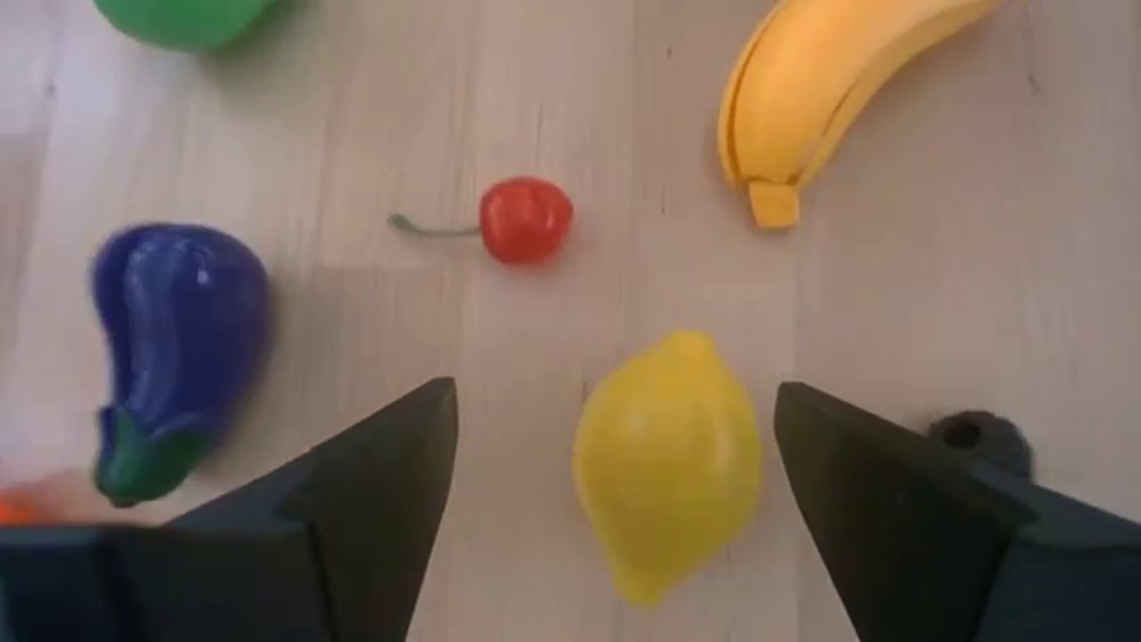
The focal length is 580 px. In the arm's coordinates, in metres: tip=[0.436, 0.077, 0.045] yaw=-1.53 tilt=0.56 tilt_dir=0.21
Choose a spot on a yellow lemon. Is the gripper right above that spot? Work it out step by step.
Yellow lemon: at (667, 444)
Where the gripper would land: (625, 419)
Offset right in the image ≈ 0.009 m
Offset up in the image ≈ -0.005 m
Image right, in the arm's axes = (cos(yaw), sin(yaw)) = (cos(-1.53), sin(-1.53)) = (0.041, -0.999)
Image up, in the arm's axes = (-sin(yaw), cos(yaw)) = (0.999, 0.041)
Move = offset right × image right + offset up × image up = 0.009 × (0.041, -0.999) + (-0.005) × (0.999, 0.041) = (-0.005, -0.009) m
Target = tip + move = (0.436, 0.077) + (-0.005, -0.009) = (0.431, 0.068) m
Distance to move = √((-0.005)² + (-0.009)²) = 0.010 m
Lined up (within 0.02 m)? 0.010 < 0.02, so yes
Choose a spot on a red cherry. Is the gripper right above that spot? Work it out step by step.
Red cherry: at (525, 205)
Where the gripper would land: (625, 419)
Offset right in the image ≈ -0.025 m
Offset up in the image ≈ 0.054 m
Image right, in the arm's axes = (cos(yaw), sin(yaw)) = (cos(-1.53), sin(-1.53)) = (0.041, -0.999)
Image up, in the arm's axes = (-sin(yaw), cos(yaw)) = (0.999, 0.041)
Move = offset right × image right + offset up × image up = -0.025 × (0.041, -0.999) + 0.054 × (0.999, 0.041) = (0.053, 0.027) m
Target = tip + move = (0.436, 0.077) + (0.053, 0.027) = (0.489, 0.104) m
Distance to move = √(0.053² + 0.027²) = 0.059 m
Lined up (within 0.02 m)? 0.059 ≥ 0.02, so no
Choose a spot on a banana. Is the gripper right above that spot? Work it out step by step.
Banana: at (829, 47)
Where the gripper would land: (625, 419)
Offset right in the image ≈ 0.051 m
Offset up in the image ≈ 0.089 m
Image right, in the arm's axes = (cos(yaw), sin(yaw)) = (cos(-1.53), sin(-1.53)) = (0.041, -0.999)
Image up, in the arm's axes = (-sin(yaw), cos(yaw)) = (0.999, 0.041)
Move = offset right × image right + offset up × image up = 0.051 × (0.041, -0.999) + 0.089 × (0.999, 0.041) = (0.091, -0.047) m
Target = tip + move = (0.436, 0.077) + (0.091, -0.047) = (0.527, 0.030) m
Distance to move = √(0.091² + (-0.047)²) = 0.102 m
Lined up (within 0.02 m)? 0.102 ≥ 0.02, so no
